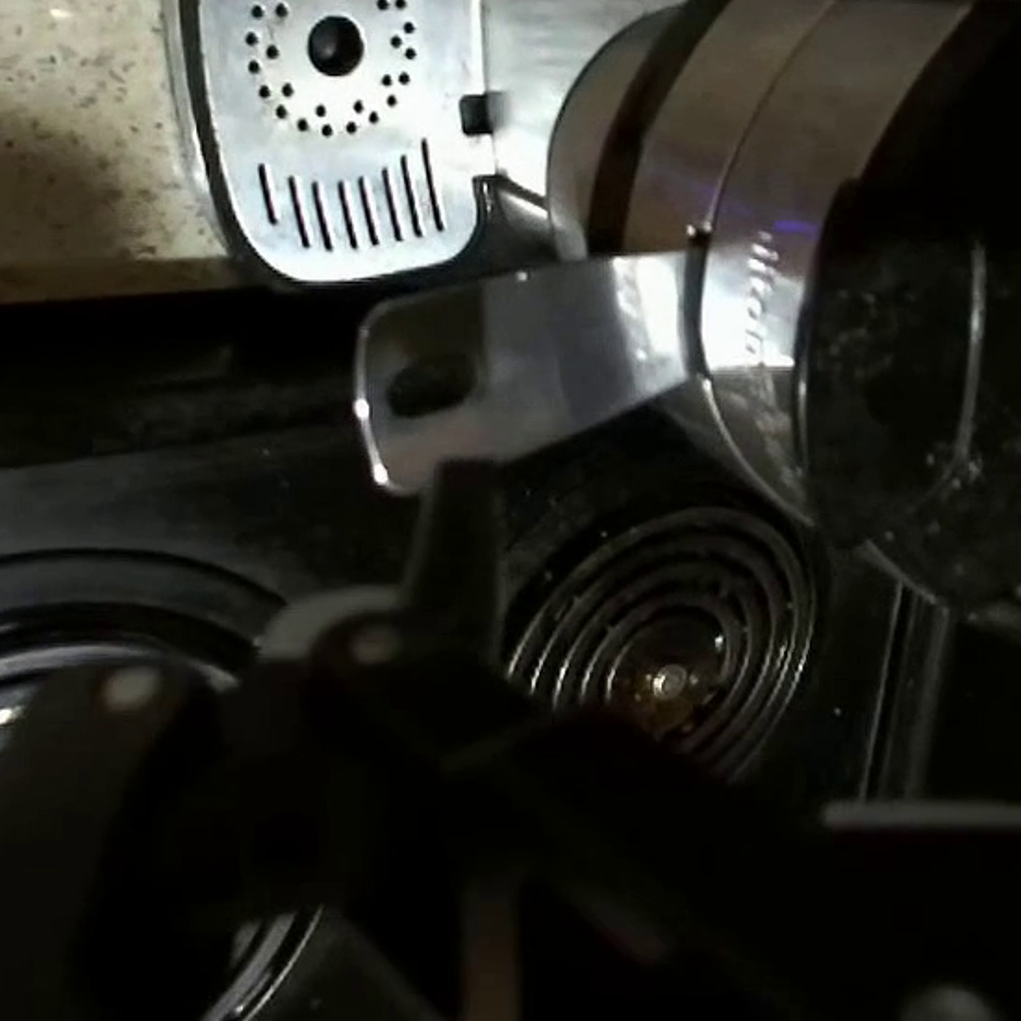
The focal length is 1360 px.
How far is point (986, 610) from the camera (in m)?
0.208
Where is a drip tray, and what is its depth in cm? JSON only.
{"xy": [336, 130], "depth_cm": 44.3}
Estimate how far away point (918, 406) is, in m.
0.186
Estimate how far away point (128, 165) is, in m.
0.425
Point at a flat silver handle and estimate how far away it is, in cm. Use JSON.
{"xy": [567, 356], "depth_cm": 18.8}
